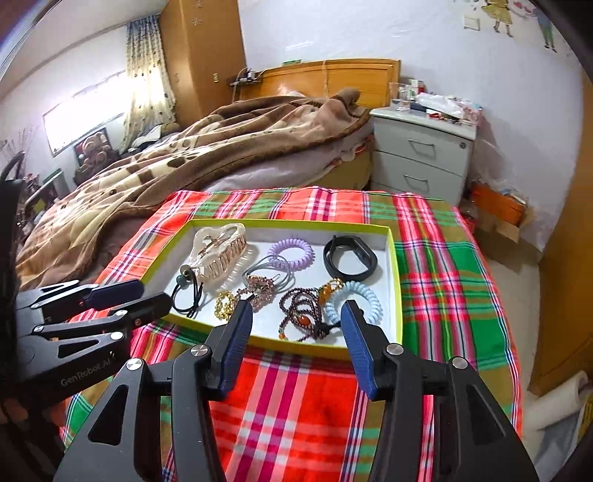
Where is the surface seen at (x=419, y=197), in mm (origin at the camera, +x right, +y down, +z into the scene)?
(217, -90, 350)

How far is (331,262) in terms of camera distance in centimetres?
24.3

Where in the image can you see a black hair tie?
[189, 292]

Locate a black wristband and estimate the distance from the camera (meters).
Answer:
[350, 257], 0.264 meters

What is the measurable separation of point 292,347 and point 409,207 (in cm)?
28.8

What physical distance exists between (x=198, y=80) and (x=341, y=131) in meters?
1.59

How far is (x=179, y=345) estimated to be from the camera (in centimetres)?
19.4

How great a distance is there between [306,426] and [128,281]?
0.19m

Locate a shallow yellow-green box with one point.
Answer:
(208, 322)

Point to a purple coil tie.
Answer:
[291, 250]

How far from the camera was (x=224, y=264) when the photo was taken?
256 millimetres

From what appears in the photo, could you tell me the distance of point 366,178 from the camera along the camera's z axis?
0.89 m

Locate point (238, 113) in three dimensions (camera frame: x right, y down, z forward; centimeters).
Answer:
(-35.6, -84.9, 121.9)

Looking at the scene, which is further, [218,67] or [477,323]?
[218,67]

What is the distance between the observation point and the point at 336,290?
22.0 cm

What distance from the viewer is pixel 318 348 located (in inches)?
6.30

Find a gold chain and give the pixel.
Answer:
(224, 303)

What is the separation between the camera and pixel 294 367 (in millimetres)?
176

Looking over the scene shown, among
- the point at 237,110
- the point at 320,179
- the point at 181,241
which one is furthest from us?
the point at 237,110

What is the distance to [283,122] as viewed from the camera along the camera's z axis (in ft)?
3.17

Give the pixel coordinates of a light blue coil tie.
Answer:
(353, 298)

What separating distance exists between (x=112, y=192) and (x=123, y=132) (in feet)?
5.52

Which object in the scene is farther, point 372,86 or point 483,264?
point 372,86
